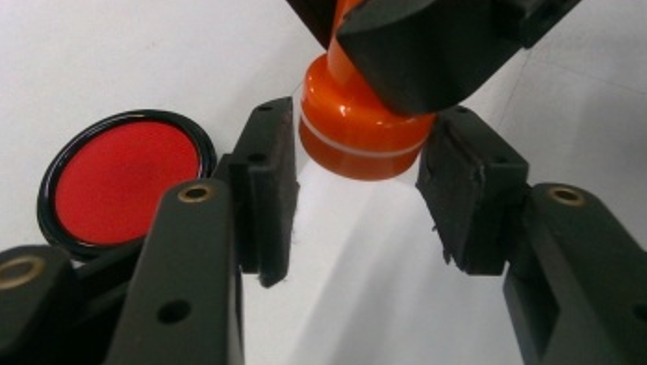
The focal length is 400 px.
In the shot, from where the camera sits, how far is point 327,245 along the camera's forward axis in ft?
0.503

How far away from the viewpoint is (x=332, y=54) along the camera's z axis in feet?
0.222

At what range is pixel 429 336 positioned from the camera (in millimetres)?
135

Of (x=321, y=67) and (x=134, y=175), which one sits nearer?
(x=321, y=67)

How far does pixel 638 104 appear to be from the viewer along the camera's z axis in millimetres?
180

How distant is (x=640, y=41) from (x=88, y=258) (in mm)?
272

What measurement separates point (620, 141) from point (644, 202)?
0.030 m

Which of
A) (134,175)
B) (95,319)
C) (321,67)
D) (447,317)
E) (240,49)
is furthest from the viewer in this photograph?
(240,49)

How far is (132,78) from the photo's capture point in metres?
0.204

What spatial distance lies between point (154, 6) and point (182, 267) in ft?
0.765

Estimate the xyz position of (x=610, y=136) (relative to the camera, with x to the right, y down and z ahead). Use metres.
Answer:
(0.126, -0.020, 0.171)

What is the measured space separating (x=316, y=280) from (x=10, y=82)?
0.191 meters

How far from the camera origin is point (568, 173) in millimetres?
163

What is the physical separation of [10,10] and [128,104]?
12.2 centimetres

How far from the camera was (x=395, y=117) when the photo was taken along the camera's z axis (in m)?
0.069

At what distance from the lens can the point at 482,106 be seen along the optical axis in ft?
0.601

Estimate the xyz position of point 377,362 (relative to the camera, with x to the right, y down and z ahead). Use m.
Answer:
(0.018, 0.058, 0.132)

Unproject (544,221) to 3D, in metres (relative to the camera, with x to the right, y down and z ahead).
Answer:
(0.034, 0.006, 0.061)

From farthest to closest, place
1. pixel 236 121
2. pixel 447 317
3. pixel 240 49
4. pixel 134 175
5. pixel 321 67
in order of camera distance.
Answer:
pixel 240 49, pixel 236 121, pixel 134 175, pixel 447 317, pixel 321 67

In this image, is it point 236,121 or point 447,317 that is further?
point 236,121

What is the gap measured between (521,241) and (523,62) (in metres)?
0.160

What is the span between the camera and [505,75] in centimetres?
19.3

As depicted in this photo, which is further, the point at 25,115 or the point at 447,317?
the point at 25,115
